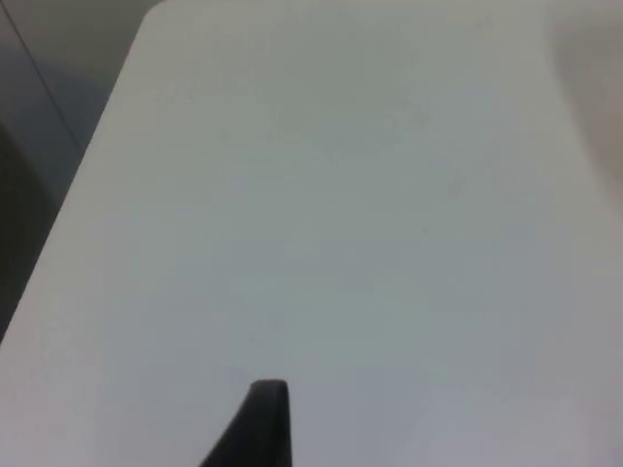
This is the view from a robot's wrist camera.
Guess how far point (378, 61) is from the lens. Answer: Approximately 66.5 cm
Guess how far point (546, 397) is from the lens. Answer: Approximately 41.7 cm
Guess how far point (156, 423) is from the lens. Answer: Approximately 43.1 cm
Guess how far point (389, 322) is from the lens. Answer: Approximately 46.4 cm
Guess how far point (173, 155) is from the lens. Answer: Approximately 60.6 cm
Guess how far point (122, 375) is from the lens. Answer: Approximately 45.7 cm
